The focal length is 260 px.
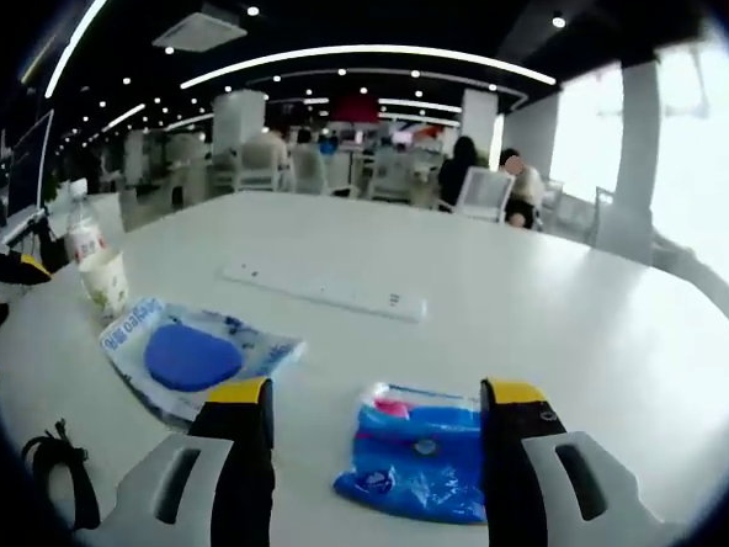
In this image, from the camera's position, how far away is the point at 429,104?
15.287 ft

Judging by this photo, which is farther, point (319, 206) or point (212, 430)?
point (319, 206)

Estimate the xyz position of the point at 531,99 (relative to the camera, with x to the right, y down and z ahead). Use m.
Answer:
(3.121, -3.298, 3.359)

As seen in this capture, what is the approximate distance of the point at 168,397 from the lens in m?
0.144

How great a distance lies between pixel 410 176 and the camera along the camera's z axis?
2634 millimetres

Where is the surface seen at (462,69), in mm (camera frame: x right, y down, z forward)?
(1698, -3618, 3347)

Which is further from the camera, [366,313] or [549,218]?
[549,218]

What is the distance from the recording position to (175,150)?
3559mm

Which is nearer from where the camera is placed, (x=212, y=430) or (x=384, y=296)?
(x=212, y=430)

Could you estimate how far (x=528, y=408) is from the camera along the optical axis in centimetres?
7.1

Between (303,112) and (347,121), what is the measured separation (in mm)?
738

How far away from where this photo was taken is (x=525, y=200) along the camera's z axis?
1.987 m

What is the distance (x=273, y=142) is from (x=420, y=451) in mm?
2863

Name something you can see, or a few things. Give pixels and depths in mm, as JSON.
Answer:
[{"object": "small blue packet", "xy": [419, 452], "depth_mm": 128}, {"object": "large packet", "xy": [259, 339], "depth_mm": 222}]

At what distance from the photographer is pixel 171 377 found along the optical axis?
0.515ft

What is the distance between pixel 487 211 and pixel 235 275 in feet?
6.191

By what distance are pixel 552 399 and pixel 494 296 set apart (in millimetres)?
191

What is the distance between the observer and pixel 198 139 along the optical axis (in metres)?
3.856
